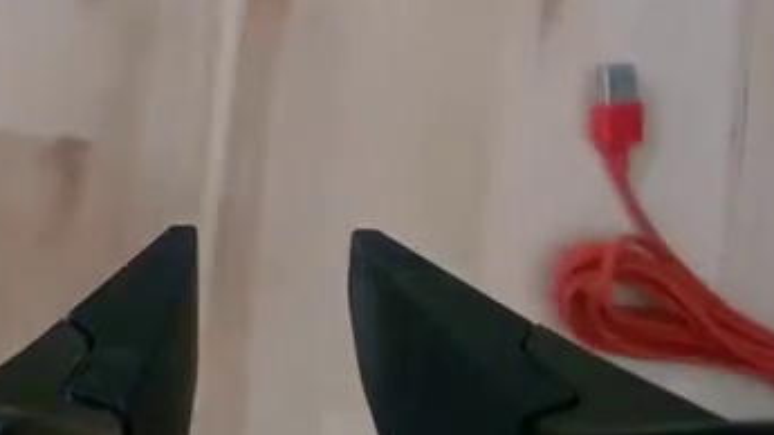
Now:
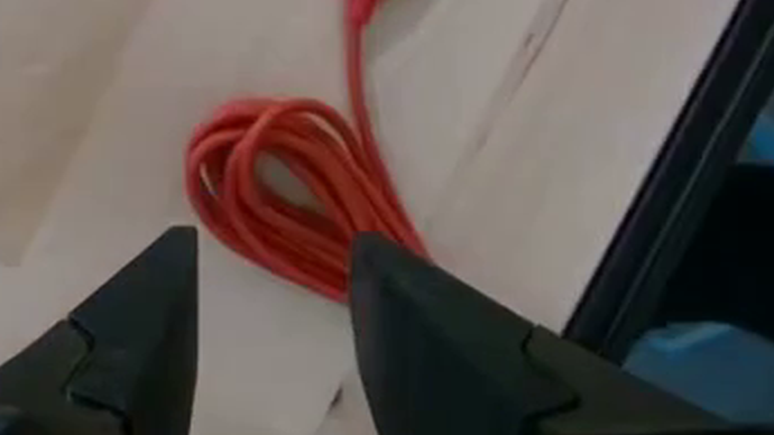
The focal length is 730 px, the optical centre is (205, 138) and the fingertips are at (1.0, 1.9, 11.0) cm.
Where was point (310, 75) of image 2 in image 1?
[603, 217]
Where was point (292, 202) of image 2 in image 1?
[642, 308]
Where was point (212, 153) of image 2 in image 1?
[576, 294]
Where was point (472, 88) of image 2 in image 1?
[712, 183]
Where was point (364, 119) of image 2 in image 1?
[654, 234]
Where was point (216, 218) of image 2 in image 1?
[594, 337]
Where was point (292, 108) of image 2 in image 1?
[621, 244]
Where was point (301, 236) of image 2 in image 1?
[657, 329]
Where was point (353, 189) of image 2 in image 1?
[681, 287]
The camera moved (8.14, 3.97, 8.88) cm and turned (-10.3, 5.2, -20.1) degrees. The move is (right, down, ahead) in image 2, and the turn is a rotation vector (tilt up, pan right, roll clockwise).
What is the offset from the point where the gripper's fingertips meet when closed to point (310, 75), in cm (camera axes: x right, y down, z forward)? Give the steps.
In image 1: (603, 217)
Lens distortion: small
With the camera's turn undone = (603, 217) rotated by (10.3, -5.2, 20.1) degrees = (490, 201)
Shift in x = 490 − 310 = 180 px
Pixels from centre = 490 − 205 = 285 px
Depth = (focal length × move right − pixels from centre × move ahead) / shift = (730 × 8.14 − 285 × 8.88) / 180 = (5942.2 − 2530.8) / 180 = 3411.4 / 180 = 19.0 cm
Right of the camera = (x − centre x) × depth / focal length = (310 − 205) × 19.0 / 730 = 2.7 cm
Down from the camera = (y − centre y) × depth / focal length = (75 − 138) × 19.0 / 730 = -1.6 cm
From the fingertips = (right, down, depth) − fingertips = (2.7, -1.6, 19.0) − (1.0, 1.9, 11.0) = (1.7, -3.5, 8.0) cm
Between the fingers? no
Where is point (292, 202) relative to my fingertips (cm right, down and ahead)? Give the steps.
In image 1: (642, 308)
Lens distortion: small
With the camera's turn undone = (642, 308) rotated by (10.3, -5.2, 20.1) degrees = (488, 288)
Shift in x = 488 − 292 = 196 px
Pixels from centre = 488 − 205 = 283 px
Depth = (focal length × move right − pixels from centre × move ahead) / shift = (730 × 8.14 − 283 × 8.88) / 196 = (5942.2 − 2513.04) / 196 = 3429.16 / 196 = 17.5 cm
Right of the camera = (x − centre x) × depth / focal length = (292 − 205) × 17.5 / 730 = 2.1 cm
Down from the camera = (y − centre y) × depth / focal length = (202 − 138) × 17.5 / 730 = 1.5 cm
From the fingertips = (right, down, depth) − fingertips = (2.1, 1.5, 17.5) − (1.0, 1.9, 11.0) = (1.1, -0.4, 6.5) cm
Between the fingers? no
